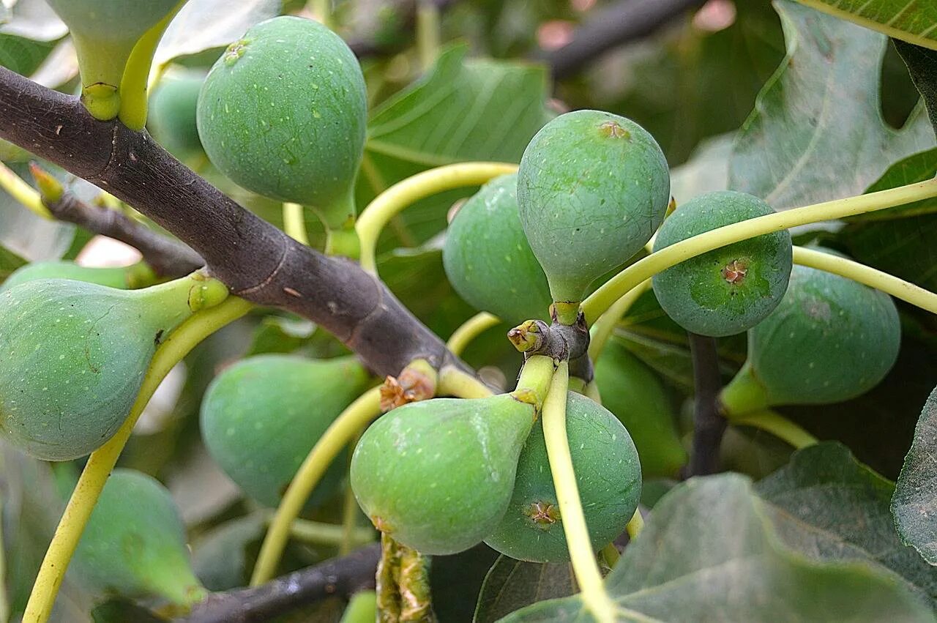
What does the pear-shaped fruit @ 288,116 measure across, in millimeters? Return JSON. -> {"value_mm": 44}
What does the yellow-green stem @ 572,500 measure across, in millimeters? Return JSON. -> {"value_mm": 5}
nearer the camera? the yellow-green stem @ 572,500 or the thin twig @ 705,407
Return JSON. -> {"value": "yellow-green stem"}
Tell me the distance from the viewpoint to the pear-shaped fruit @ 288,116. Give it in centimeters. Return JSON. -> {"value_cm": 35.6}
